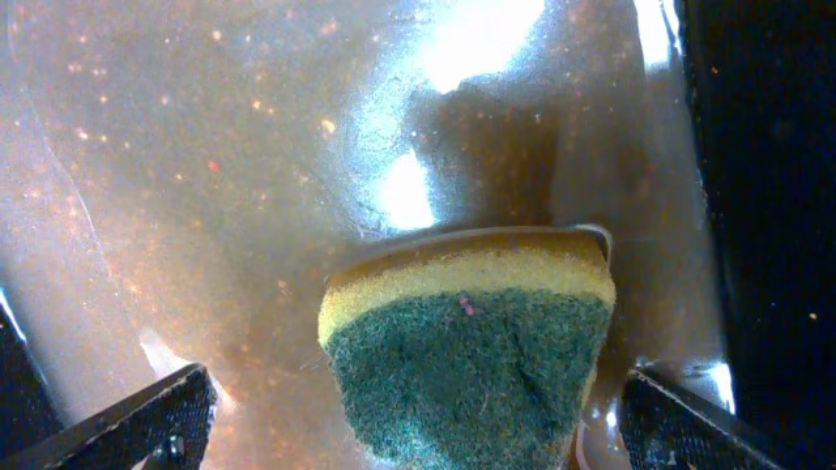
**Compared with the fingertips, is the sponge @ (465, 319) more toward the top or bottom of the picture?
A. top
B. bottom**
A

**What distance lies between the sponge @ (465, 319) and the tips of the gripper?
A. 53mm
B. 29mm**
B

